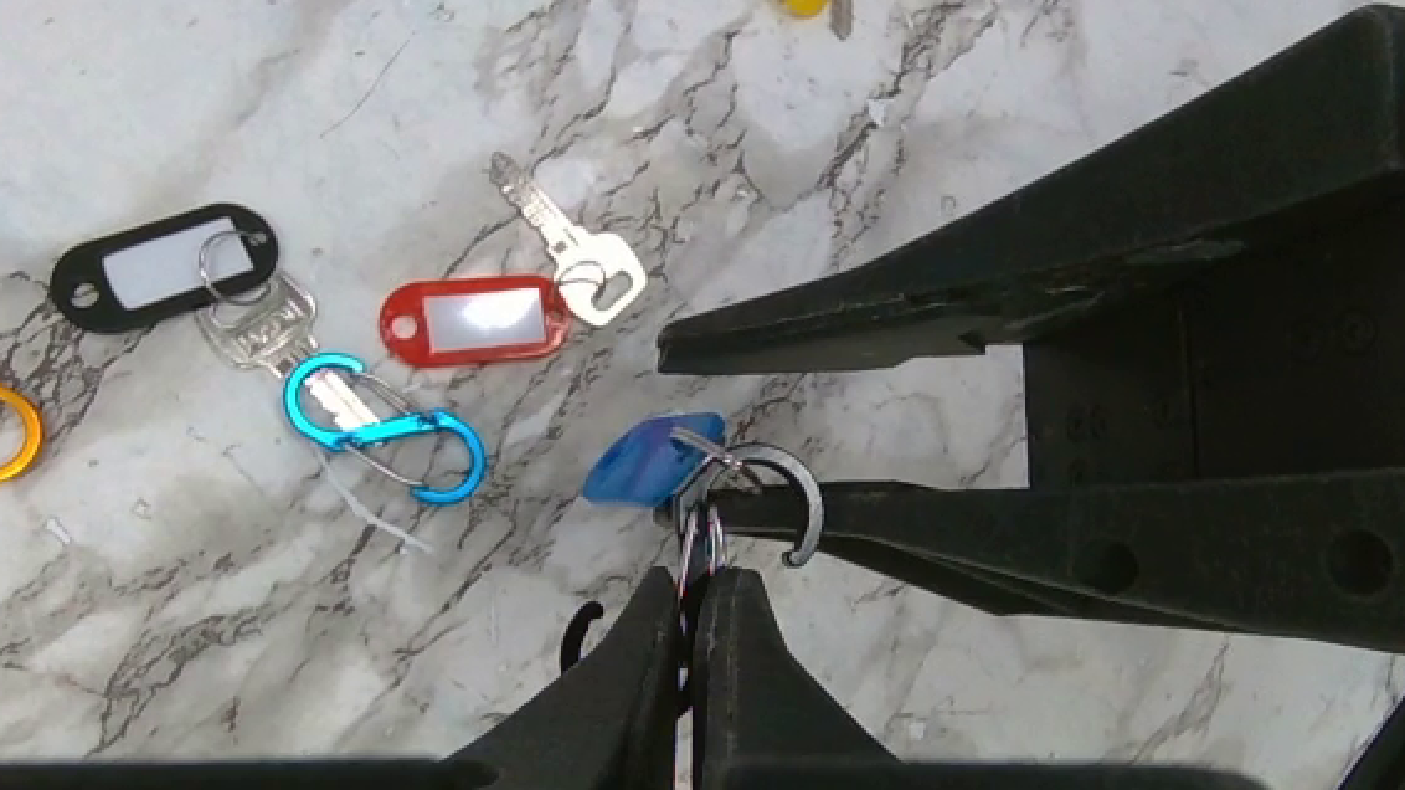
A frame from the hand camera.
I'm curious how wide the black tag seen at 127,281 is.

0.022 meters

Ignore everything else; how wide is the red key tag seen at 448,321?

0.022 meters

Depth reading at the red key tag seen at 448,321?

0.250 meters

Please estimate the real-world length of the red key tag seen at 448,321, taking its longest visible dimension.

0.048 meters

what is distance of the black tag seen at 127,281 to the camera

0.223 meters

